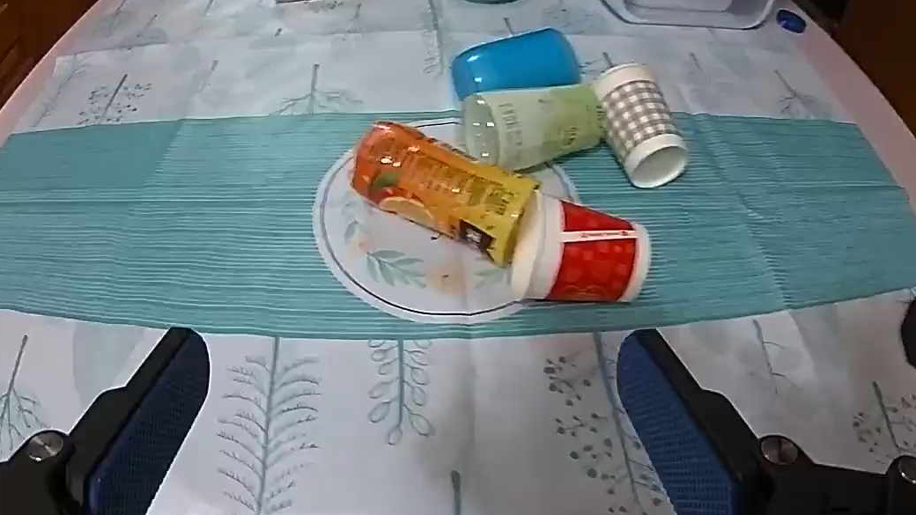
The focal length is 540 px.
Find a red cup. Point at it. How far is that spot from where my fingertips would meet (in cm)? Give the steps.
Where the fingertips would meet: pixel (405, 328), depth: about 13.1 cm
Red cup: pixel (573, 252), depth: about 31.3 cm
Ahead = object depth - fingertip depth = 31.3 - 13.1 = 18.2 cm
Right of the fingertips: about 10.1 cm
Down from the fingertips: about 0.4 cm
Distance = sqrt(ahead^2 + right^2 + down^2) = sqrt(18.2^2 + 10.1^2 + 0.4^2) = 20.8 cm
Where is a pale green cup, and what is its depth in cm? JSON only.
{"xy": [524, 128], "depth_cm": 39.6}
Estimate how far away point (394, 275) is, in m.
0.37
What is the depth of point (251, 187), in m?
0.44
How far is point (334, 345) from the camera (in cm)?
33.8
